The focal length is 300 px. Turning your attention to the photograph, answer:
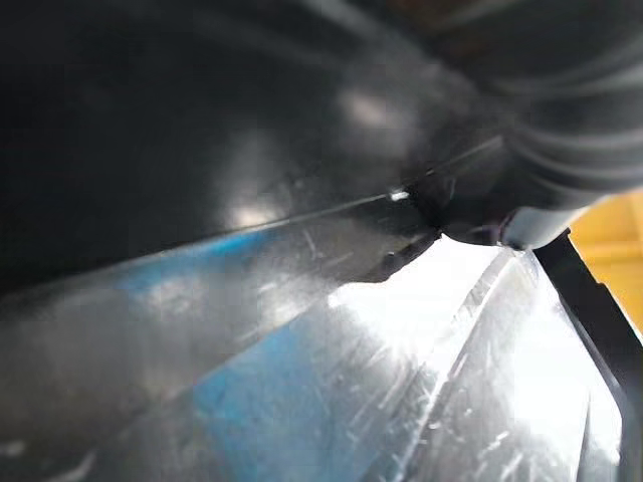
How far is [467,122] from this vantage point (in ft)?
0.20

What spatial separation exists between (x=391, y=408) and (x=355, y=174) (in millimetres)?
66

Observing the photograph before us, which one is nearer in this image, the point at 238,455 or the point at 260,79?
the point at 260,79

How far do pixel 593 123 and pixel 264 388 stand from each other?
74 mm

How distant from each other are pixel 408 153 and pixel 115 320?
7.3 centimetres

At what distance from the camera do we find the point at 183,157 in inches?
1.74

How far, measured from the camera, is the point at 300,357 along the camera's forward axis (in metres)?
0.07

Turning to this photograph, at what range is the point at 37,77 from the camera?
2.6 cm

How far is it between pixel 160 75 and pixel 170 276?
0.04 meters

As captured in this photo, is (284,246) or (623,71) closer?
(623,71)

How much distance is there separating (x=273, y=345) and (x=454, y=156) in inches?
2.59

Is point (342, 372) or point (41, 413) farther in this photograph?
point (342, 372)

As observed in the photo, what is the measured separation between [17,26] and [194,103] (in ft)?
0.05

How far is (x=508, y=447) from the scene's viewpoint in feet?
0.35

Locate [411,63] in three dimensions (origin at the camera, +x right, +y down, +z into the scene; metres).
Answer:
(0.012, -0.027, 0.043)

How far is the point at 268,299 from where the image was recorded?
7.5 centimetres

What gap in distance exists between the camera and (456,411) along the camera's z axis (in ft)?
0.33

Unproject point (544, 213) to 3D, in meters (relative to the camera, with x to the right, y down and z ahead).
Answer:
(0.045, -0.008, 0.064)

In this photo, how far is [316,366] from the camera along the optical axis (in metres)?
0.08

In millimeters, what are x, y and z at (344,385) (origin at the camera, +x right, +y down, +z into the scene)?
(4, 35, 79)

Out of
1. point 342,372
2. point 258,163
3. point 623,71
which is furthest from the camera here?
point 342,372

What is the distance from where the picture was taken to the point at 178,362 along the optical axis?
60mm

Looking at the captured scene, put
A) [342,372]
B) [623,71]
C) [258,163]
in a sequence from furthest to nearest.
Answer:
[342,372] → [258,163] → [623,71]
